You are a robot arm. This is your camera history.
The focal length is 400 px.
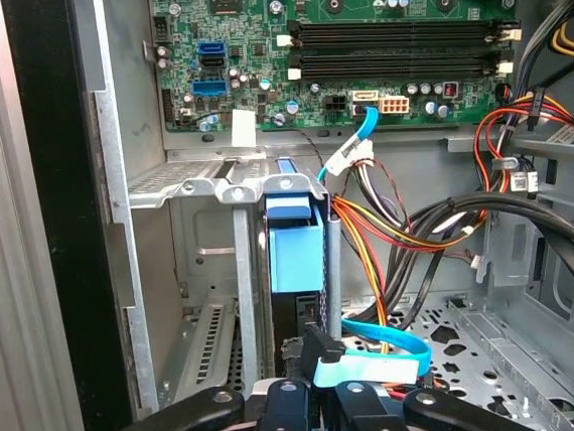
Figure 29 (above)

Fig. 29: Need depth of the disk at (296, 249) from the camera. It's roughly 6.3 in from the lens.
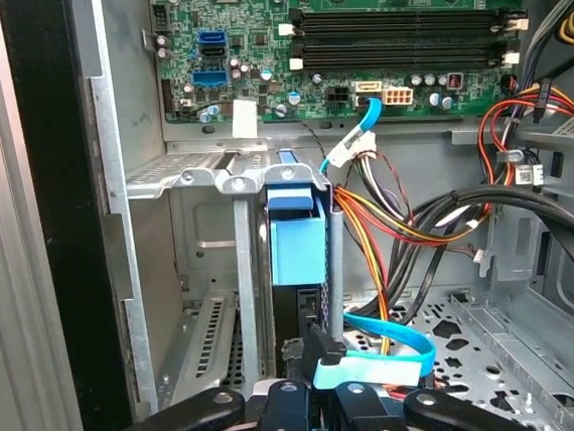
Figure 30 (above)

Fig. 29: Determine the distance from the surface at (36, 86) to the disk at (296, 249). Roughly 4.1 in in a straight line.
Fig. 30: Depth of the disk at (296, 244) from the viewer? I'd estimate 6.2 in.
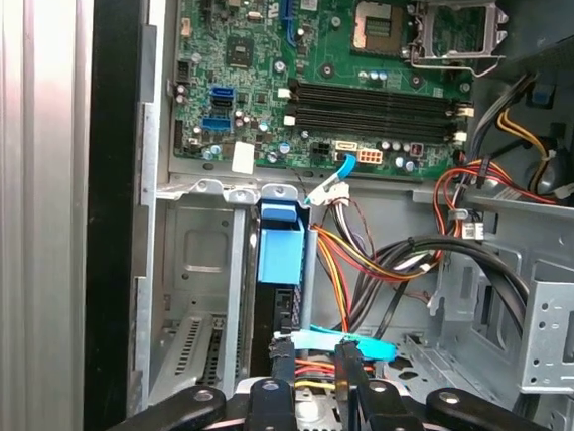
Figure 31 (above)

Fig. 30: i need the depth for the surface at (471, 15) About 10.6 in.
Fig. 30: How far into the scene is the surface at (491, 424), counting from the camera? Estimated at 3.5 in.
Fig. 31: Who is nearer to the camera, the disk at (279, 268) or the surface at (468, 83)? The disk at (279, 268) is in front.
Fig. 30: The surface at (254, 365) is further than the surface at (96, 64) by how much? My estimate is 1.9 in.
